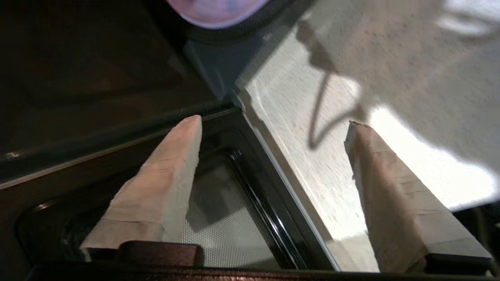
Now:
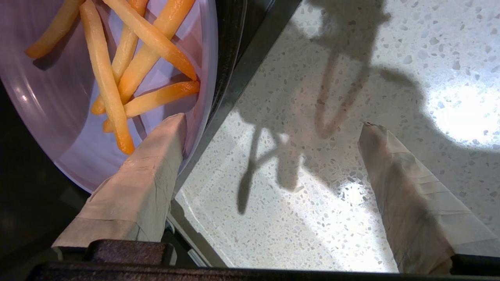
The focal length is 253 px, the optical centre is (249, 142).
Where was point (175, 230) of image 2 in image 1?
[236, 112]
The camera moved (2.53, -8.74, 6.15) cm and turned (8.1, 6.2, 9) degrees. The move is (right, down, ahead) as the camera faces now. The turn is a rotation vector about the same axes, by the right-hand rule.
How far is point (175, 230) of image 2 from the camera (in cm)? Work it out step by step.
Match in image 1: (236, 112)
Lens distortion: small
Without the rotation = (236, 112) rotated by (-8.1, -6.2, -9) degrees = (207, 152)
Parallax in y = 152 - 230 = -78 px
Pixels from centre = 152 - 142 = 10 px
Depth = (focal length * move down - pixels from centre * move ahead) / parallax = (253 * (-8.74) - 10 * 6.15) / (-78) = (-2211.22 - 61.5) / (-78) = -2272.72 / (-78) = 29.1 cm
